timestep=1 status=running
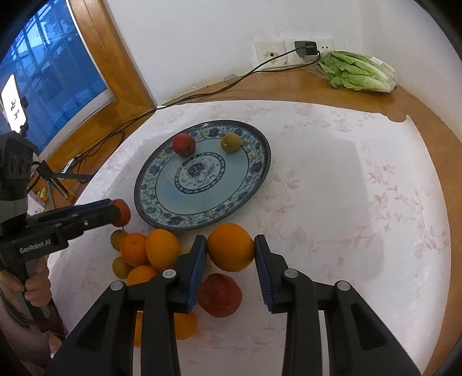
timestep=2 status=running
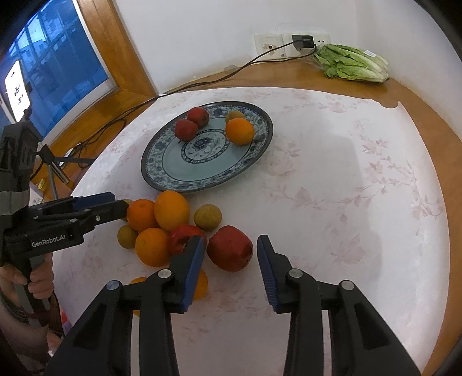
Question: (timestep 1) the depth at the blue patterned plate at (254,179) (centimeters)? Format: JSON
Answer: {"estimate_cm": 17.9}

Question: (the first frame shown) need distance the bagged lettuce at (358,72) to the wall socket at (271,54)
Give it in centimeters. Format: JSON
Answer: {"estimate_cm": 25.2}

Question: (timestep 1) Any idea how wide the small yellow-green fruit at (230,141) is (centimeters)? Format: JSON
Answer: {"estimate_cm": 2.6}

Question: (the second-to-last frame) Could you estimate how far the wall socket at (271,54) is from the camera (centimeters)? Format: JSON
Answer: {"estimate_cm": 38.3}

